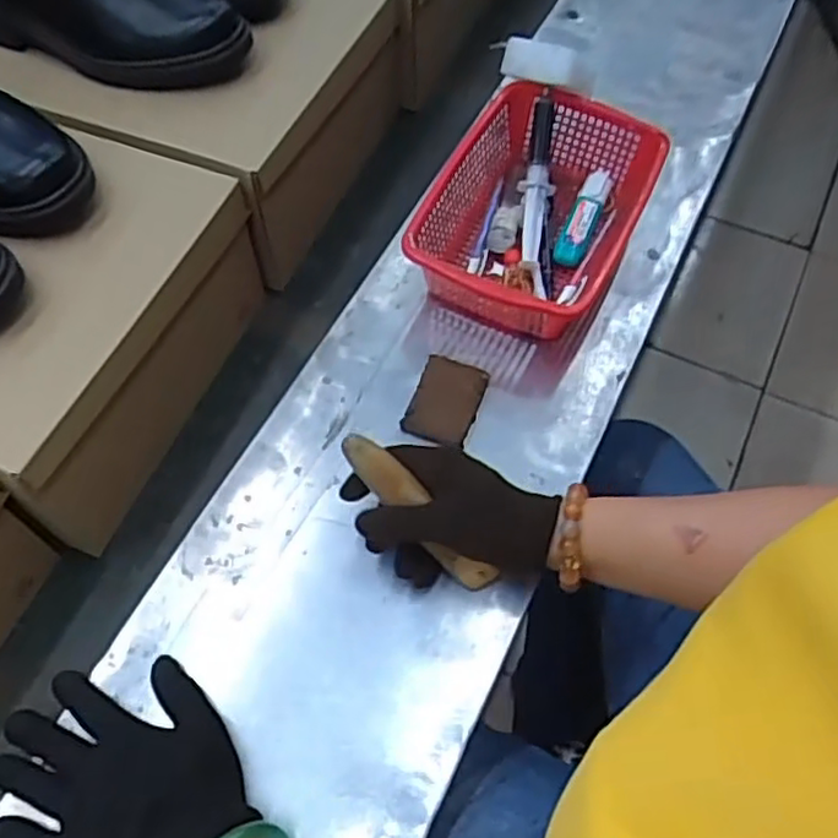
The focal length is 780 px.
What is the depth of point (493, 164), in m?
0.597
